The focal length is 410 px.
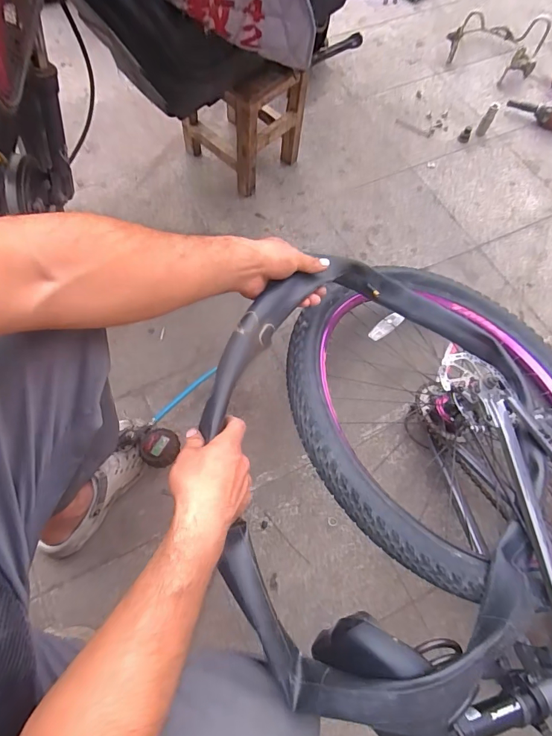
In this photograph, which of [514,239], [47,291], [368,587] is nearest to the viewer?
[47,291]

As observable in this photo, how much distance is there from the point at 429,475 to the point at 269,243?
0.571 m

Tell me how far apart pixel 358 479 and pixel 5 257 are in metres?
0.472

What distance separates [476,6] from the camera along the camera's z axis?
1.497 metres

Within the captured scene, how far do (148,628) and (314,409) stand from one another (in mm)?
363

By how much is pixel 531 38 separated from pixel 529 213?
2.316ft

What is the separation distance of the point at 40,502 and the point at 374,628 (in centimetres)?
40.3

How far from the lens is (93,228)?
13.73 inches

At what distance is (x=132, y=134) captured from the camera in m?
1.197

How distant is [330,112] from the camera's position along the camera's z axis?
1.274 m

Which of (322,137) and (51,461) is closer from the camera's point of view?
(51,461)

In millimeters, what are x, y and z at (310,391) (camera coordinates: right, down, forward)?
(48, 40, 619)

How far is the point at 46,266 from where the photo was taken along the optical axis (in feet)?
1.057

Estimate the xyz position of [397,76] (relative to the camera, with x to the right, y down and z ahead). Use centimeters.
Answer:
(37.1, -90.2, 135.4)

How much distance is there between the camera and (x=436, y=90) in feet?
4.350

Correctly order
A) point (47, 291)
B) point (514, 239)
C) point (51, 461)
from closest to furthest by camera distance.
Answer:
point (47, 291)
point (51, 461)
point (514, 239)

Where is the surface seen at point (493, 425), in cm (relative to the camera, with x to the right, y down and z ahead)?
(33.4, 9.5, 65.6)

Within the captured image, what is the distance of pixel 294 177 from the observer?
3.794 ft

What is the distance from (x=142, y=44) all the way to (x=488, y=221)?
90.1 centimetres

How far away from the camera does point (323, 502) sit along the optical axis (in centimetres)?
79.9

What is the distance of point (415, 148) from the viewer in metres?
1.221

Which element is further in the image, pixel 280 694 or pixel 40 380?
pixel 280 694

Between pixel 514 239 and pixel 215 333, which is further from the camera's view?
pixel 514 239
